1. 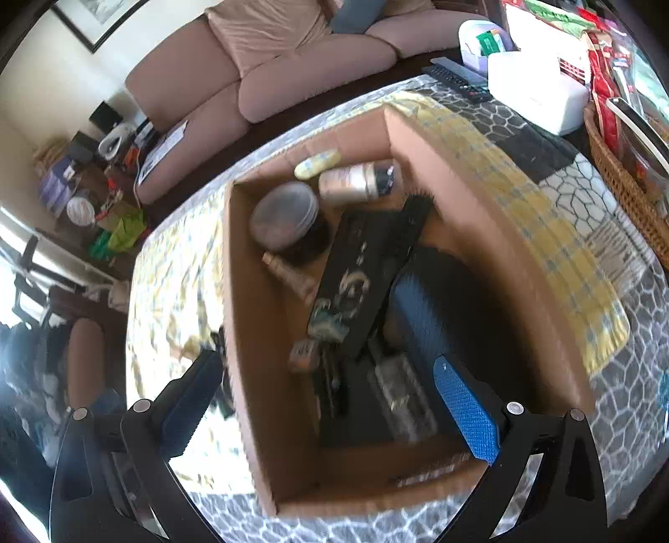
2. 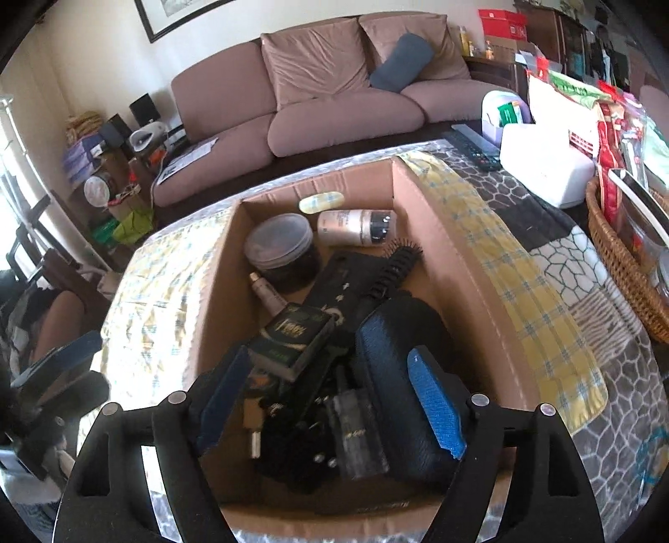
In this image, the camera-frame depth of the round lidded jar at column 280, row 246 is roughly 289 mm.
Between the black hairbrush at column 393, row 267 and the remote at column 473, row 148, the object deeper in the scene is the remote.
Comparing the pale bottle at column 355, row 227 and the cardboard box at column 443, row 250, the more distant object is the pale bottle.
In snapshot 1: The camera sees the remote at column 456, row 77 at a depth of 333 mm.
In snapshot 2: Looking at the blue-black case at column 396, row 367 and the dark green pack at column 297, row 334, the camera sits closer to the blue-black case.
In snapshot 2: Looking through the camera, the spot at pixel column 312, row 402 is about 191 mm away.
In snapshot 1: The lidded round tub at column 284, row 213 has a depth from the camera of 278 mm.
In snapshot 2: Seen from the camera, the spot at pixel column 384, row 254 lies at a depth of 306 mm.
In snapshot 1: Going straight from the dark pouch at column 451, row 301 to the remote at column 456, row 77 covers 463 mm.
